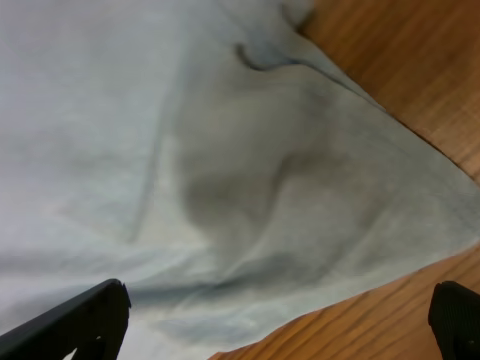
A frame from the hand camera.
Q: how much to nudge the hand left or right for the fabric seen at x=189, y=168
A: left: 4 centimeters
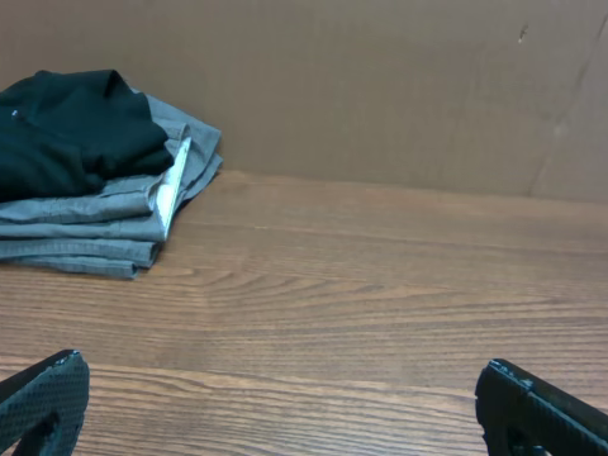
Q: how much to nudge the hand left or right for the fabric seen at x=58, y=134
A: left: 23 centimeters
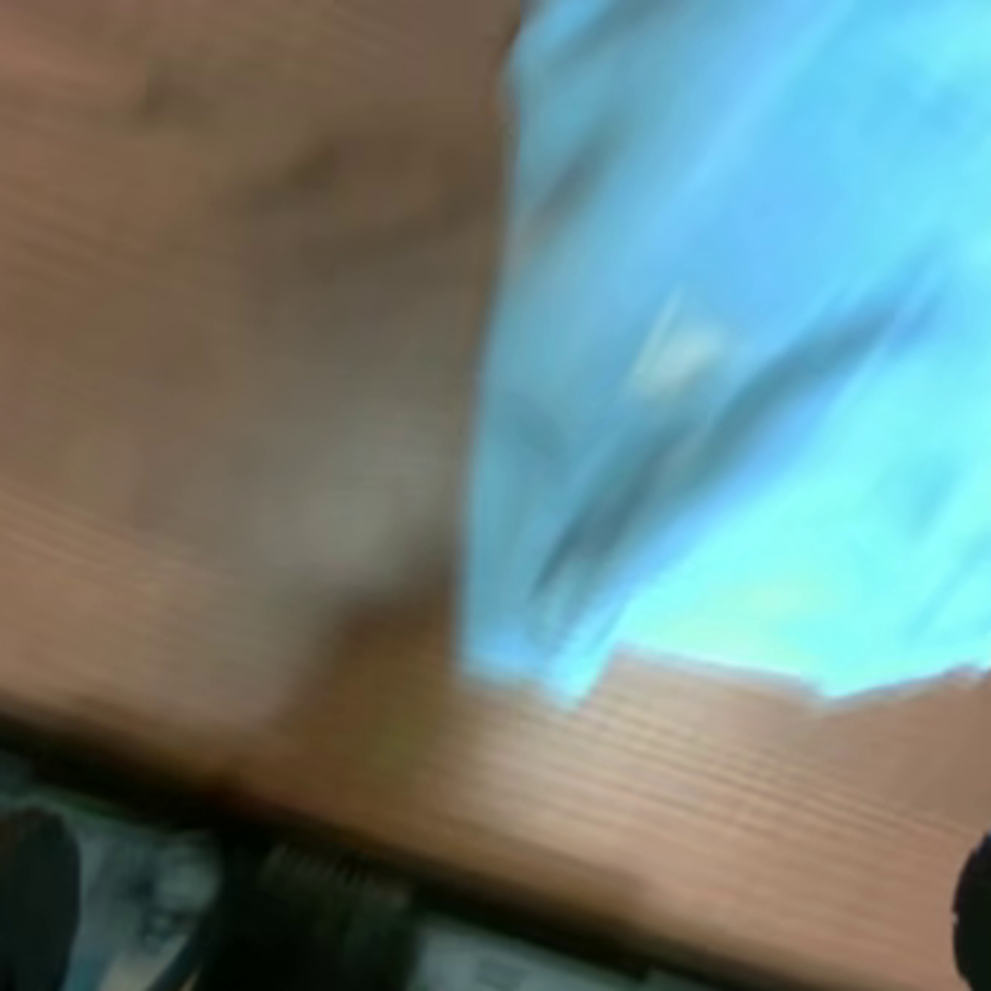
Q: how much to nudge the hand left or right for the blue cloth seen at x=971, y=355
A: right: 10 centimeters
